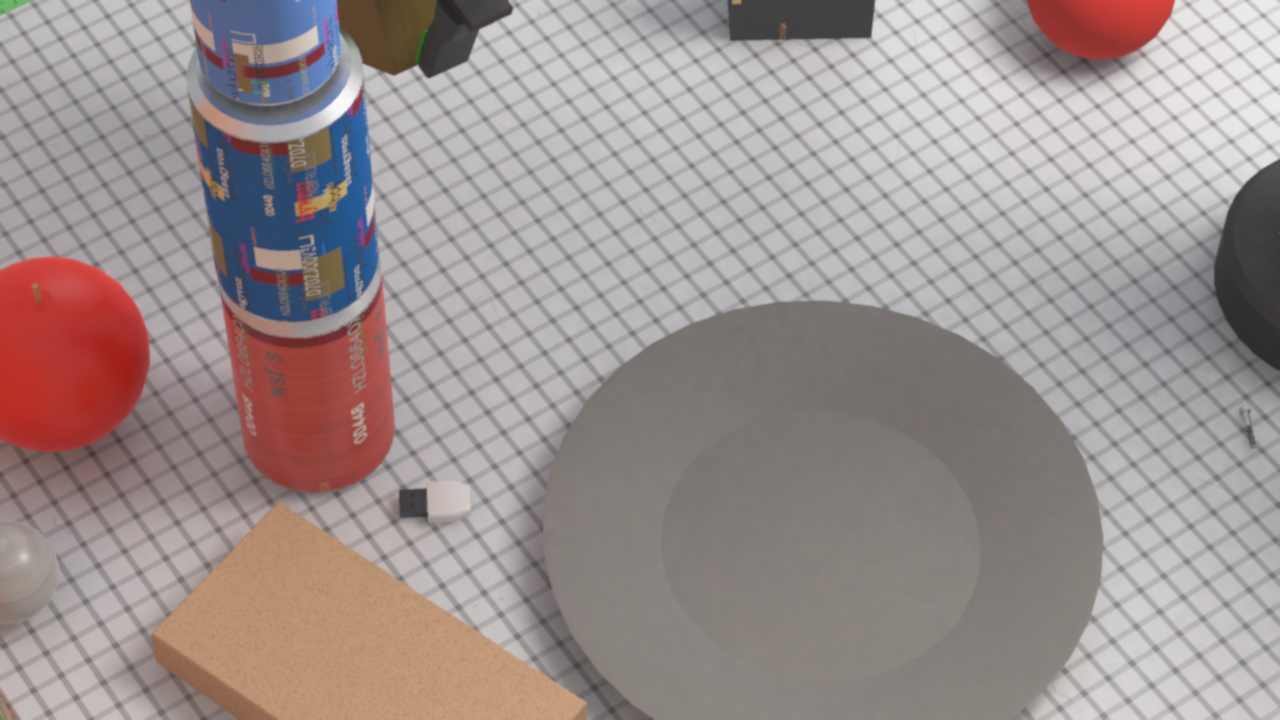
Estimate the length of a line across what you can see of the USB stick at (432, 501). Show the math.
True size: about 3.0 cm
Edge pixels: (399, 503), (469, 500)
Size in the image = sqrt((469 - 399)^2 + (503 - 500)^2) = 70 px
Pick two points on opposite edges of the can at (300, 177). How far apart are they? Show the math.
True size: about 6.5 cm
Edge pixels: (203, 192), (370, 167)
Size in the image = sqrt((370 - 203)^2 + (192 - 167)^2) = 169 px
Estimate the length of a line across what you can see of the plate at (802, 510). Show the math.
True size: about 23.5 cm
Edge pixels: (543, 510), (1099, 510)
Size in the image = 1099 - 543 = 556 px
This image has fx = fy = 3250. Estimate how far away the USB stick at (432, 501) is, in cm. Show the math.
Distance from the camera = focal length * true size / size in the image = 3250 * 3.0 / 70 = 139.3 cm
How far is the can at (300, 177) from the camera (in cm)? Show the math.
Distance from the camera = focal length * true size / size in the image = 3250 * 6.5 / 169 = 125.0 cm
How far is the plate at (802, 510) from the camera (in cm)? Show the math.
Distance from the camera = focal length * true size / size in the image = 3250 * 23.5 / 556 = 137.4 cm
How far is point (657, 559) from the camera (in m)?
1.373
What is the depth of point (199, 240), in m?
1.475
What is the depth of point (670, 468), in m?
1.399
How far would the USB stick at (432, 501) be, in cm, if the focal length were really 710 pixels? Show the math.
Distance from the camera = focal length * true size / size in the image = 710 * 3.0 / 70 = 30.4 cm
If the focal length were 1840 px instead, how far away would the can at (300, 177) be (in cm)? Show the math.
Distance from the camera = focal length * true size / size in the image = 1840 * 6.5 / 169 = 70.8 cm
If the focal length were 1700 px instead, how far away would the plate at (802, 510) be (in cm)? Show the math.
Distance from the camera = focal length * true size / size in the image = 1700 * 23.5 / 556 = 71.9 cm
